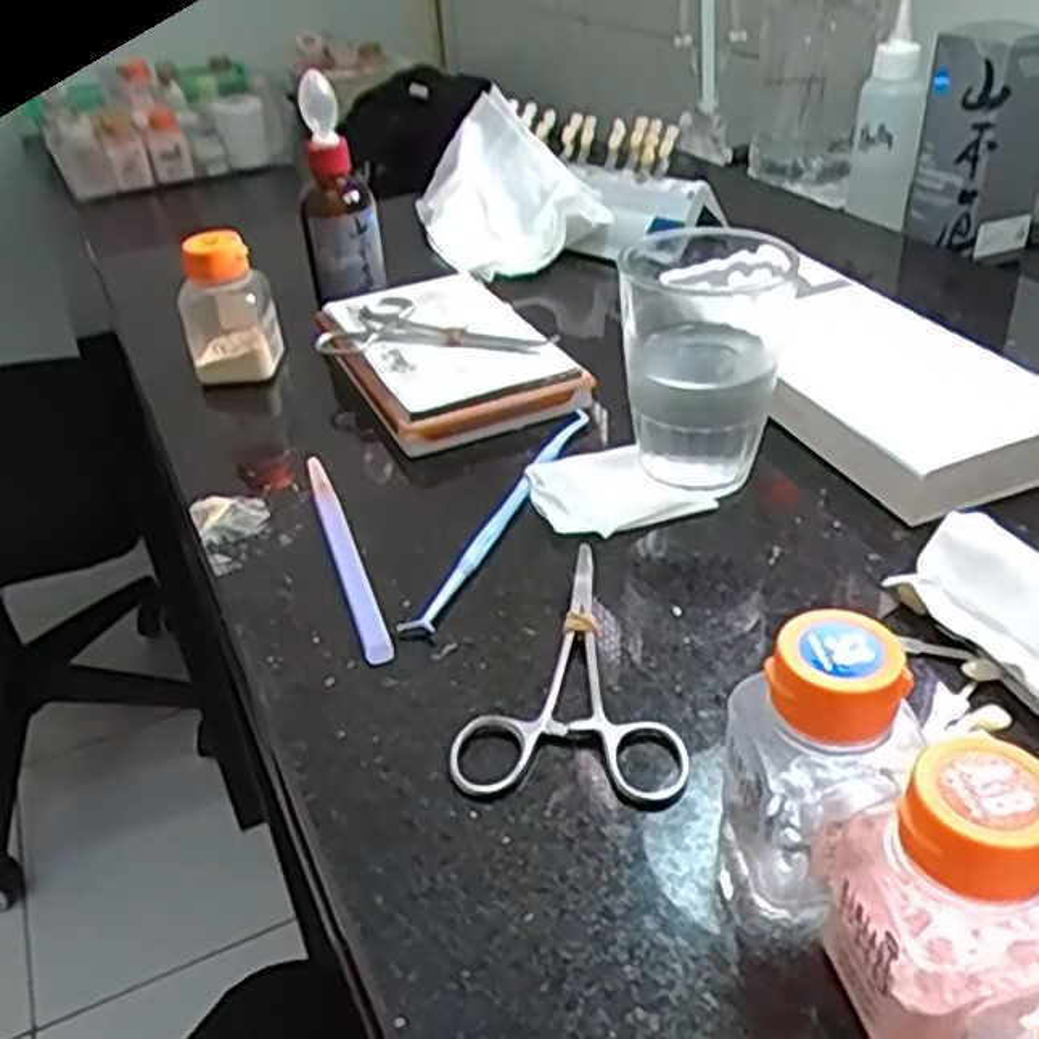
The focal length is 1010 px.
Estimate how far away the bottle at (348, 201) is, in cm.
56.6
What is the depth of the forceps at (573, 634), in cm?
33.6
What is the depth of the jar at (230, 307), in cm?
52.4
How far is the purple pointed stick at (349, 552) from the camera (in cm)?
39.8
